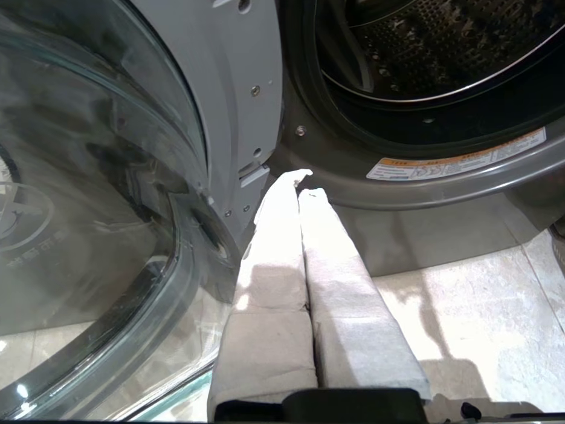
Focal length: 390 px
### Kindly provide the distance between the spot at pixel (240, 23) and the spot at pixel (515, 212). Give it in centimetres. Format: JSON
{"result_cm": 60.2}

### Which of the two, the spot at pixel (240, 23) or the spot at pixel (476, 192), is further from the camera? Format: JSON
{"result": "spot at pixel (476, 192)"}

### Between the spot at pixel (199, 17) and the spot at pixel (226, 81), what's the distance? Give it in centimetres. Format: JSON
{"result_cm": 4.6}

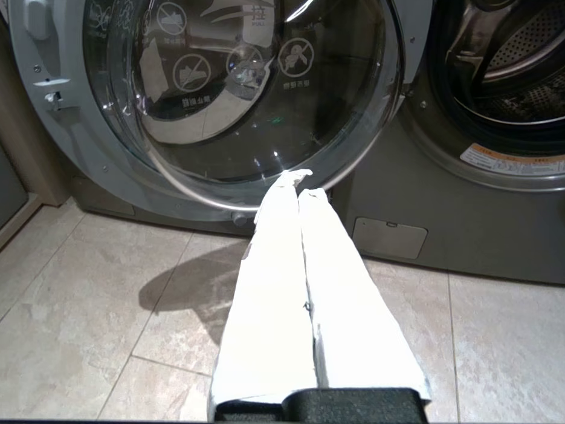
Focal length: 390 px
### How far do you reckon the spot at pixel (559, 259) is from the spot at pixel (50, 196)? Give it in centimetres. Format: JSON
{"result_cm": 128.6}

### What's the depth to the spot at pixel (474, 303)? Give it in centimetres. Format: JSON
{"result_cm": 91.7}

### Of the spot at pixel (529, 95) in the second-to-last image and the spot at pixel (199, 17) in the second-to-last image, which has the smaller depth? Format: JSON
{"result": "spot at pixel (199, 17) in the second-to-last image"}

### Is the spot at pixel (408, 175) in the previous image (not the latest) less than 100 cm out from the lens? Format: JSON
{"result": true}

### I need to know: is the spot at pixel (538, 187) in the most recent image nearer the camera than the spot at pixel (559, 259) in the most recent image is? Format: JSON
{"result": true}

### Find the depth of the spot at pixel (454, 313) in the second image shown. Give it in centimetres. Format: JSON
{"result_cm": 89.8}

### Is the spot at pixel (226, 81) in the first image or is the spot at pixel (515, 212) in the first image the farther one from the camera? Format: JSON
{"result": "spot at pixel (515, 212) in the first image"}

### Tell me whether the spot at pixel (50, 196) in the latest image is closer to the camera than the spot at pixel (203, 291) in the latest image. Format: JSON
{"result": false}

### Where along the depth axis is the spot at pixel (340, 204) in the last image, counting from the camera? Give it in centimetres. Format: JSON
{"result_cm": 89.8}

